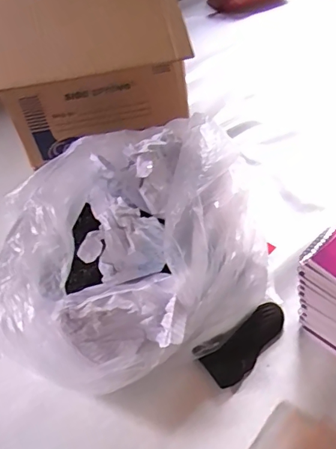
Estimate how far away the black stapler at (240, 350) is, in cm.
54.0
